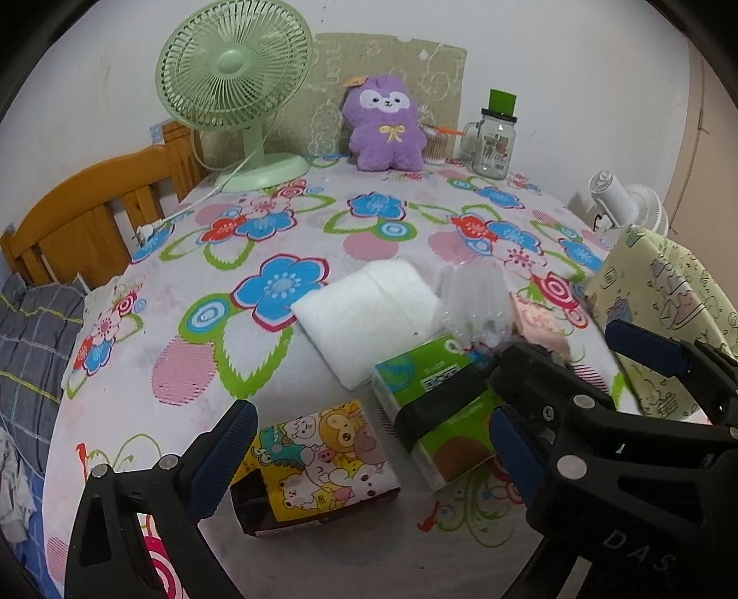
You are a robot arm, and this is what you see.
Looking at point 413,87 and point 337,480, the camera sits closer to point 337,480.
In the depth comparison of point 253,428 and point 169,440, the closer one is point 253,428.
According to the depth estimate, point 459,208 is 0.350m from the camera.
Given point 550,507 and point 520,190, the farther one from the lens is point 520,190.
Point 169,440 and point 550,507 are 0.189m apart.
